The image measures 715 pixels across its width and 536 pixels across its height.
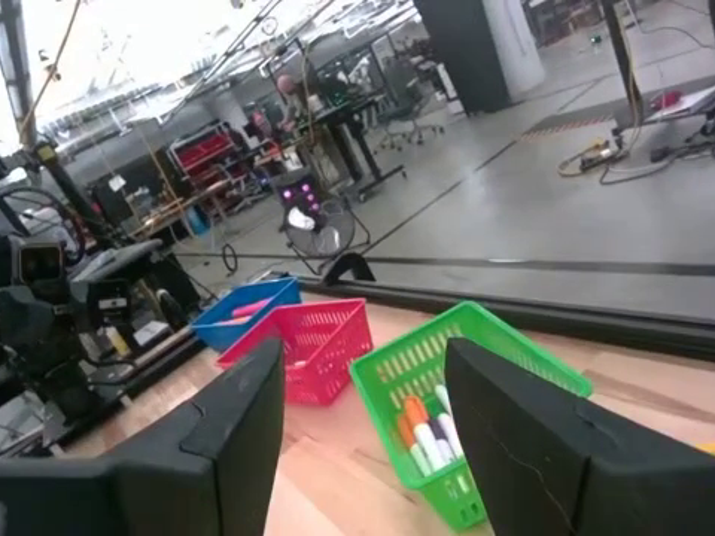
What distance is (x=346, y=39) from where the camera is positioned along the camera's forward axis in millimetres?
4709

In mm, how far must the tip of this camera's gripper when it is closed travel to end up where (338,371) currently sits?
363

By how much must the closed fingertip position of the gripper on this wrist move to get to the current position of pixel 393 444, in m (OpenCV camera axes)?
(0.022, 0.096, 0.208)

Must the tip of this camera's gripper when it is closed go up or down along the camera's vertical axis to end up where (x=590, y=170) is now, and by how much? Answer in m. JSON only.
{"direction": "up", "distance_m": 0.632}

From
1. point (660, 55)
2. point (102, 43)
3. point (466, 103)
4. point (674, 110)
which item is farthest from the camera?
point (466, 103)

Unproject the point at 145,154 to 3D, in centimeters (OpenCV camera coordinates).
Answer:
(-196.9, -105.6, 432.8)

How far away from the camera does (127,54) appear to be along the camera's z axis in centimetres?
410.7

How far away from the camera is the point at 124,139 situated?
13.909 feet

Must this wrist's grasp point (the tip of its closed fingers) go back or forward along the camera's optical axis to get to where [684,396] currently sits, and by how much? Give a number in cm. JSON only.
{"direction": "forward", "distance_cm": 19.4}

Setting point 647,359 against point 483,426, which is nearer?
point 483,426

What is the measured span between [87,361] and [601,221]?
243.9cm

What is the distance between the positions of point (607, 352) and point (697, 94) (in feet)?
11.128

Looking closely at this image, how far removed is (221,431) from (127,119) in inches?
190.72

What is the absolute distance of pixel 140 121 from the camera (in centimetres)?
427.7

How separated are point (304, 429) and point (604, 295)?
5.882 feet

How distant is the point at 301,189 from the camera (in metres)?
4.519

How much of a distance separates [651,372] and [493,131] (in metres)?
5.058

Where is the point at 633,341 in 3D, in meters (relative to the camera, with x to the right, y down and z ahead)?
(0.193, 0.052, 0.355)

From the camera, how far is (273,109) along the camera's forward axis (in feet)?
15.280

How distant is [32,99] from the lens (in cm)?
379.9

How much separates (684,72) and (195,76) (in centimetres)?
378.8

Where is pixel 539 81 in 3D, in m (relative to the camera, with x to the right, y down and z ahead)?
(1.779, -1.835, 4.888)

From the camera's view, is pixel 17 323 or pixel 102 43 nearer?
pixel 17 323

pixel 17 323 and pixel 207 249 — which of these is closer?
pixel 17 323

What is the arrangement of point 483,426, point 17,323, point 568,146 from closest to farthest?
point 483,426 → point 17,323 → point 568,146

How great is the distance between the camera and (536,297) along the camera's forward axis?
6.941 feet

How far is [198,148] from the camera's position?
449.6 centimetres
